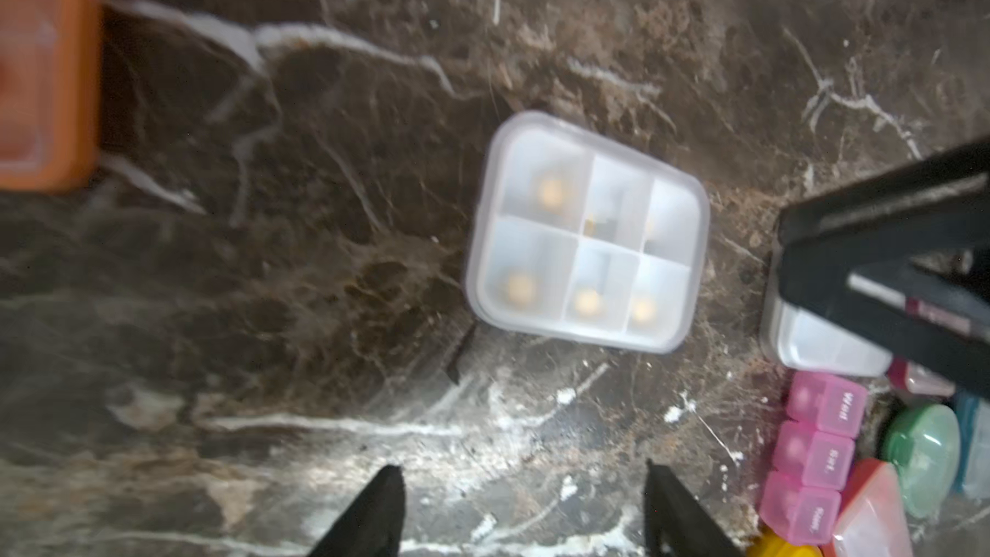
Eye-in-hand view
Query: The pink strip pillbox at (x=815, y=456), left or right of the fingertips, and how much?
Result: 15.6 centimeters right
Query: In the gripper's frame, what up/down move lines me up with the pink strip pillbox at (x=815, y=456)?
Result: 8.0 centimeters down
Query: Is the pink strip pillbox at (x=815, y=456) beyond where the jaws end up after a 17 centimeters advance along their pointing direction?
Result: No
